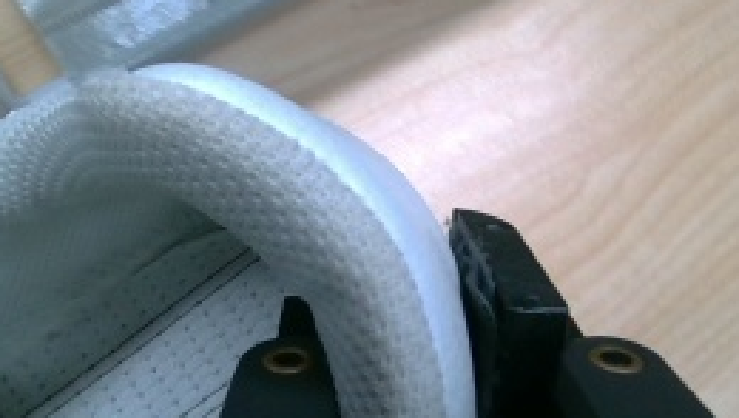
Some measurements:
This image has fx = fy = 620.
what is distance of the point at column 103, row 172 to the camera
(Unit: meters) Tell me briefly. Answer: Looks like 0.074 meters.
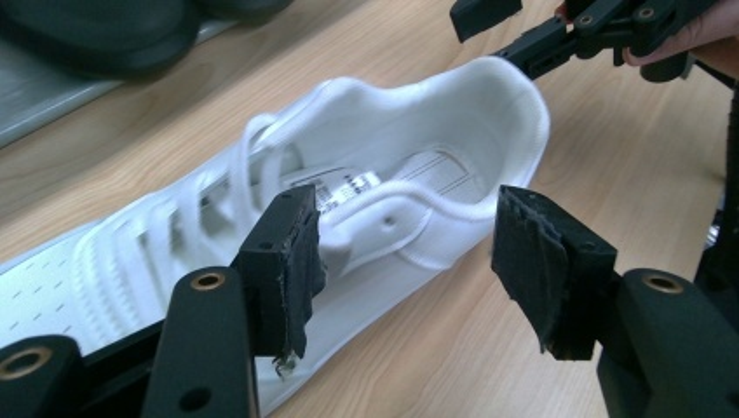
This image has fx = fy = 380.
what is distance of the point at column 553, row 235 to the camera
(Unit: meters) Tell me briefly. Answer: Looks like 0.080 meters.
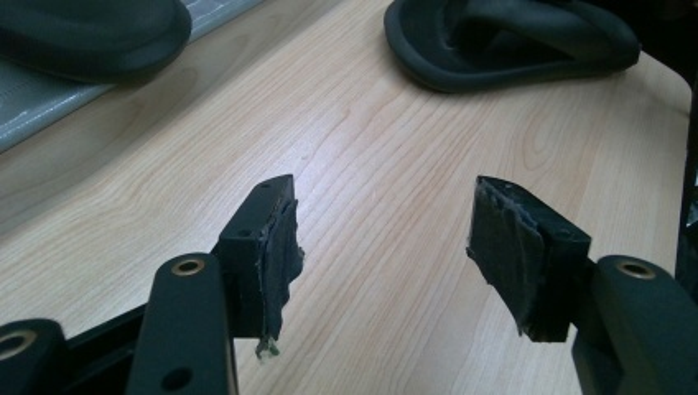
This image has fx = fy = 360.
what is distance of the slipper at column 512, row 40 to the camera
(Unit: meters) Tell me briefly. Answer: Looks like 0.309 meters.
